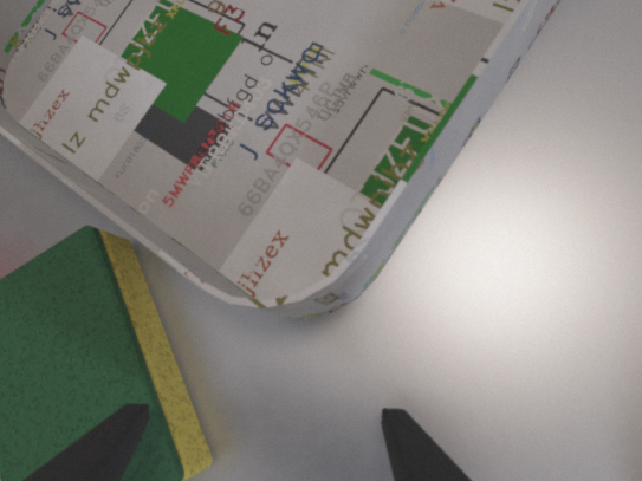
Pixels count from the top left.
- depth of the sponge at pixel 82,365
[metres] Answer in a sentence.
- The depth of the sponge at pixel 82,365 is 0.150 metres.
- Along the viewing direction, how far away is the surface at 487,181? [metres] Answer in a sentence.
- Along the camera's viewing axis, the surface at 487,181 is 0.160 metres out.
- Quick one: depth of the surface at 516,162? [metres] Answer in a sentence.
- The estimated depth of the surface at 516,162 from the camera is 0.160 metres.
- So how far is the surface at 234,421 from the sponge at pixel 82,365? [metres] Answer in a sentence.
- A straight line from the surface at 234,421 to the sponge at pixel 82,365 would be 0.057 metres long.
- How much distance separates the camera from the surface at 545,176? [metres] Answer in a sentence.
- The z-distance from the camera to the surface at 545,176 is 0.156 metres.
